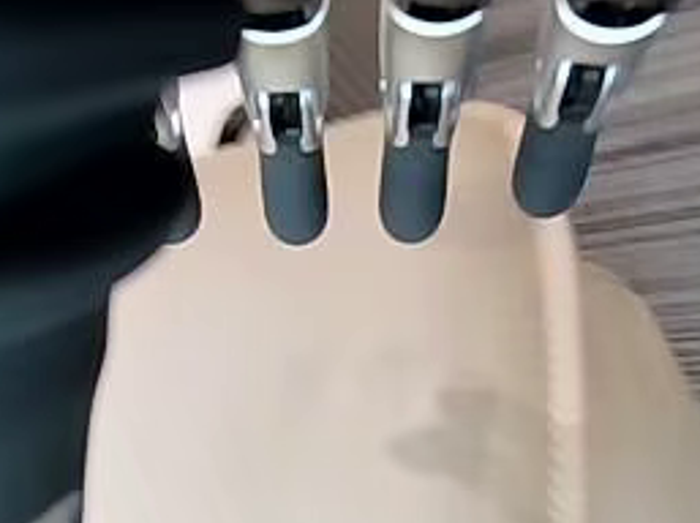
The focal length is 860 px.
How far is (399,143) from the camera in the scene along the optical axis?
0.171 meters

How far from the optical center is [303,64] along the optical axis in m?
0.158

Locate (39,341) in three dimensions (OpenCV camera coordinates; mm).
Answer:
(-23, 6, 61)

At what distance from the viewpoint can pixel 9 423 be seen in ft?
0.205

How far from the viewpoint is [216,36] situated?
0.066 metres

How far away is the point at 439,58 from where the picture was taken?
0.157 m

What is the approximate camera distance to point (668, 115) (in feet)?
2.525

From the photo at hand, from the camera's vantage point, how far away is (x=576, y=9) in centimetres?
13.8

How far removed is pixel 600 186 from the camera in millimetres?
772

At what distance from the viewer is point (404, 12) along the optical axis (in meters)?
0.149

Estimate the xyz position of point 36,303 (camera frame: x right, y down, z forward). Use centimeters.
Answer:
(-2.1, 0.3, 5.7)
